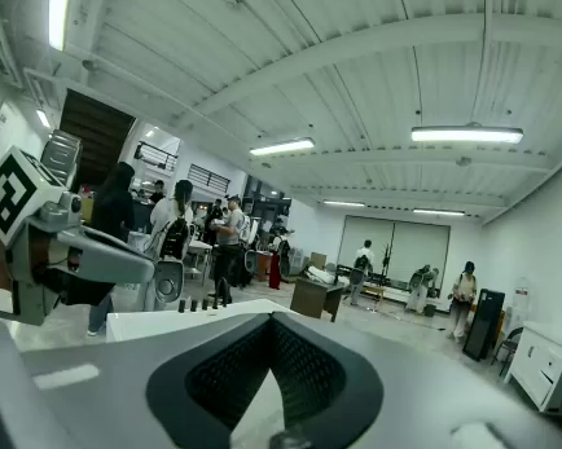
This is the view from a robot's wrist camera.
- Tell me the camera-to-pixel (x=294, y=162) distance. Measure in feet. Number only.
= 12.0
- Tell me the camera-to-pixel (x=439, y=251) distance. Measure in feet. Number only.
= 15.1
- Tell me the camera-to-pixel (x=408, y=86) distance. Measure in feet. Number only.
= 4.6
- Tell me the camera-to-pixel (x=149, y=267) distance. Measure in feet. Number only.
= 0.6
